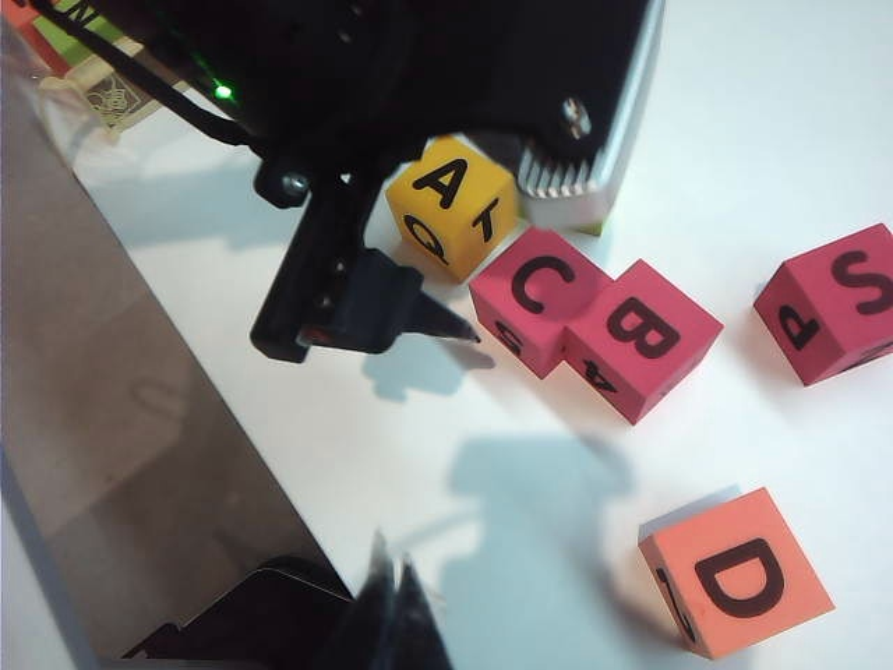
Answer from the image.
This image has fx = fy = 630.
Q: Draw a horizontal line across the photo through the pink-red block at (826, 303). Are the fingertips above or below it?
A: below
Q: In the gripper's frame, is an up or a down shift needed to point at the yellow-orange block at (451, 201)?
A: down
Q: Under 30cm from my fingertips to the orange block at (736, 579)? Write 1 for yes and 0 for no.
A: 1
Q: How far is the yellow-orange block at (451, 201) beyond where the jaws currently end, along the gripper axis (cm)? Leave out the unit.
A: 26.1
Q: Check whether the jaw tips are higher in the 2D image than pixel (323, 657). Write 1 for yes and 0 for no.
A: 1
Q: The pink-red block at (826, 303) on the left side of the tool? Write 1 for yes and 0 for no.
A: 0
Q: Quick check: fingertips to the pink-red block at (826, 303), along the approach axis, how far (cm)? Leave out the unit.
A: 19.4
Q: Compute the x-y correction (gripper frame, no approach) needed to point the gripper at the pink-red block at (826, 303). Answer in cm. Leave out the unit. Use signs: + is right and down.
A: 17.3, 5.7
